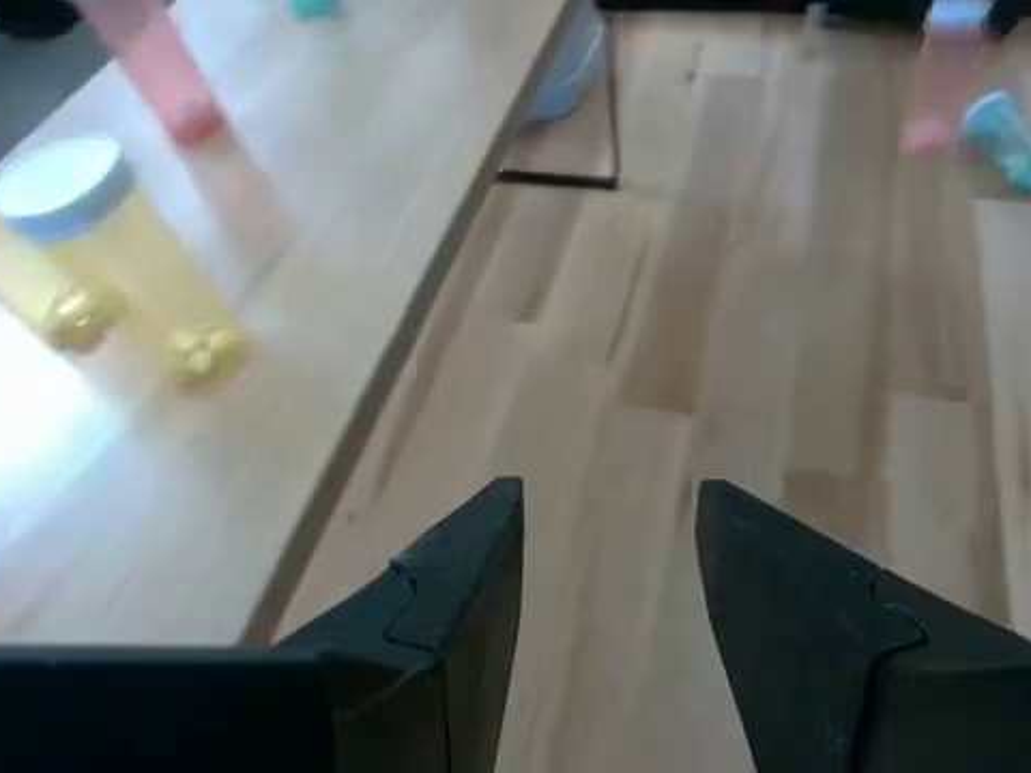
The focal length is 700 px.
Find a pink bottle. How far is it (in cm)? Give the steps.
Pixel: (151, 54)
Edge pixels: (128, 79), (181, 41)
Size in pixels = sqrt((181 - 128)^2 + (79 - 41)^2) = 65 px
Physical size: about 2.2 cm
Depth = focal length * physical size / size in pixels = 700 * 2.2 / 65 = 23.7 cm
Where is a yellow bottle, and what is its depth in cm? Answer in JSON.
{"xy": [69, 202], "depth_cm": 13.9}
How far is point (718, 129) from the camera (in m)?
0.458
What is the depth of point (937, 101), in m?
0.312
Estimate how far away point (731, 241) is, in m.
0.396
